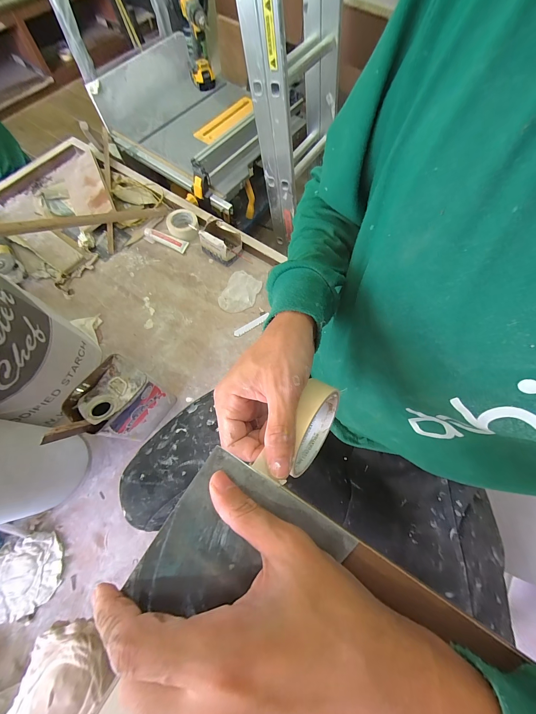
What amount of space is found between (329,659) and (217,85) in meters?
1.617

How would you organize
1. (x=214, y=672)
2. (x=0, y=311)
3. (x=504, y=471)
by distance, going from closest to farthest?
1. (x=214, y=672)
2. (x=504, y=471)
3. (x=0, y=311)

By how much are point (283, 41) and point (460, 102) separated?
0.831m

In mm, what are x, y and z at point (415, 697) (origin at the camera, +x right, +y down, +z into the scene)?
(65, 150, 119)

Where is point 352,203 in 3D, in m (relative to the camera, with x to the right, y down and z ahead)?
(0.088, -0.160, 0.280)

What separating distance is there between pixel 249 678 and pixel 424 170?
28.9 centimetres

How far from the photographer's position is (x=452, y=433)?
314 millimetres

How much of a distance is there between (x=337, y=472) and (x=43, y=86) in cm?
230.7

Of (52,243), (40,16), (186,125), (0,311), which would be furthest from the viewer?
(40,16)

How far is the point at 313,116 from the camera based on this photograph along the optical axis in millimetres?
1032

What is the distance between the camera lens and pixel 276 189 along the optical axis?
39.78 inches

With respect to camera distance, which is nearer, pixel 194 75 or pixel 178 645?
pixel 178 645

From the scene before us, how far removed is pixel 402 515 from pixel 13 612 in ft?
2.785

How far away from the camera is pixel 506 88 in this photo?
0.448ft

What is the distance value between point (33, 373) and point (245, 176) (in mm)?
941

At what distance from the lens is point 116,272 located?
0.906 m

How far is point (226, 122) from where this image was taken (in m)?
1.077

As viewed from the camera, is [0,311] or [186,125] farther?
[186,125]

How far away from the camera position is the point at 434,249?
0.191 meters

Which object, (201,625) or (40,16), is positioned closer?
(201,625)

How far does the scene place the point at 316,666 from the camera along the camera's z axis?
0.120 meters

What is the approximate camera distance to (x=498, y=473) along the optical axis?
11.28 inches

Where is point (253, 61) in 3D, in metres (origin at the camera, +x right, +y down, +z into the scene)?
(-0.039, -0.778, 0.708)
